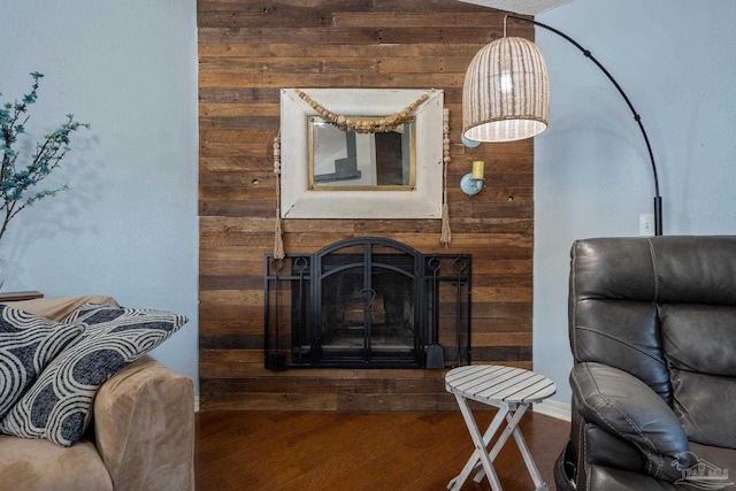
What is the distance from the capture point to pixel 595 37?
2.06 meters

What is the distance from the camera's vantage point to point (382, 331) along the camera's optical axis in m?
2.29

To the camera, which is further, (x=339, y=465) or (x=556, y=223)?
(x=556, y=223)

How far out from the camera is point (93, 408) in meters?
1.05

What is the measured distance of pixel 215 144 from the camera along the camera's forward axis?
7.27ft

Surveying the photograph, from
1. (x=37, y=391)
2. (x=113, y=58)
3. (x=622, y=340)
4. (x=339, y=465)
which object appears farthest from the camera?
(x=113, y=58)

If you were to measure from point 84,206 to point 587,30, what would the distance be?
2871 millimetres

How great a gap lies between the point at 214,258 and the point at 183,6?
1.45 m

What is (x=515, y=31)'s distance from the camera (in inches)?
87.3

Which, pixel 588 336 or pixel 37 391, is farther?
pixel 588 336

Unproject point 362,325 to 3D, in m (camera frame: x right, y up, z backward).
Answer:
(-0.03, -0.49, -2.28)

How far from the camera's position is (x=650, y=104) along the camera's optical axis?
6.25 feet

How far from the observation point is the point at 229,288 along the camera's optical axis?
7.30 feet

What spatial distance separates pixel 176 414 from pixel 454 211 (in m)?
1.73

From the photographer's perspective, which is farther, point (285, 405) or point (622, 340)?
point (285, 405)

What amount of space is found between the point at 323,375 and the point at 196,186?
1.34 metres

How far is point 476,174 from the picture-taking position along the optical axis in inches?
84.0

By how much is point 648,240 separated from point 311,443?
1701mm

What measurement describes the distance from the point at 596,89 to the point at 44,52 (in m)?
2.90

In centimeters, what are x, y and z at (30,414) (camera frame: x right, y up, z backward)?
(-93, -47, -105)

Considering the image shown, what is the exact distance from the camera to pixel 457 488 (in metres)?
1.45

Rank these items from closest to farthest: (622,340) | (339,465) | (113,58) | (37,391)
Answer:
1. (37,391)
2. (622,340)
3. (339,465)
4. (113,58)

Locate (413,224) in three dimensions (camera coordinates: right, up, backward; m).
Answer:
(0.27, 0.12, -2.24)
